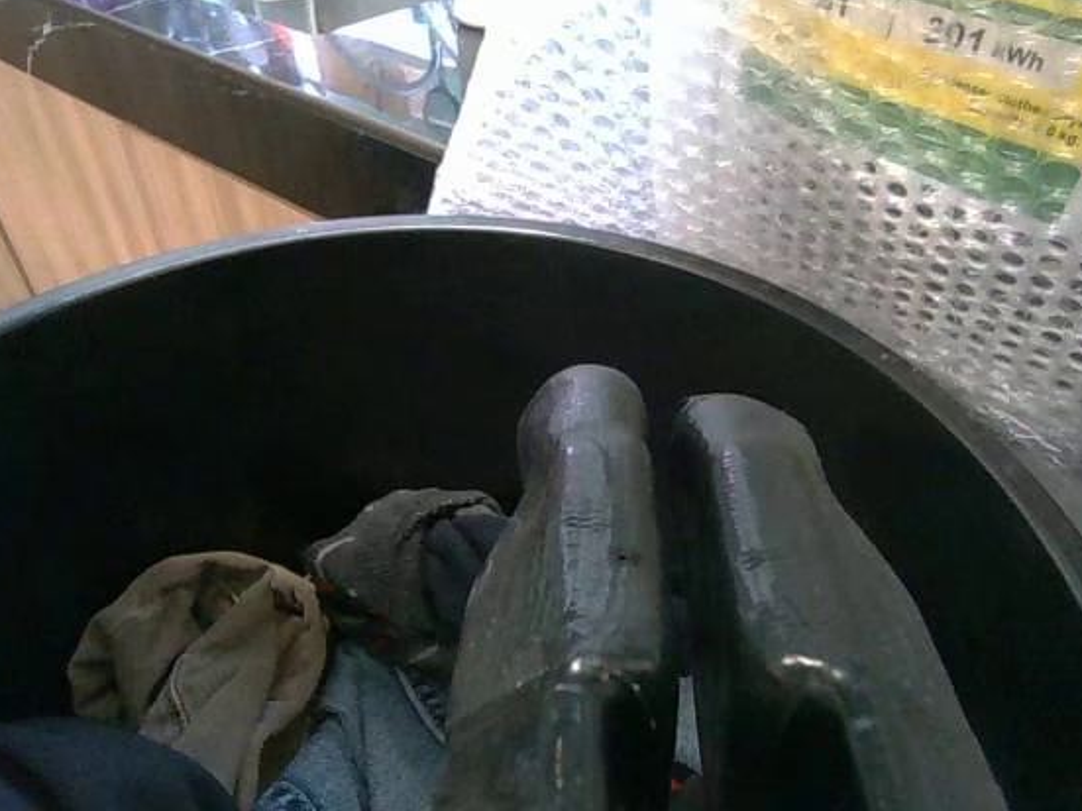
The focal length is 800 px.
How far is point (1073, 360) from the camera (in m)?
0.20
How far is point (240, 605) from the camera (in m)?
0.28
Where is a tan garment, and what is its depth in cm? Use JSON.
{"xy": [205, 658], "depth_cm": 26.5}
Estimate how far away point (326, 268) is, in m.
0.25
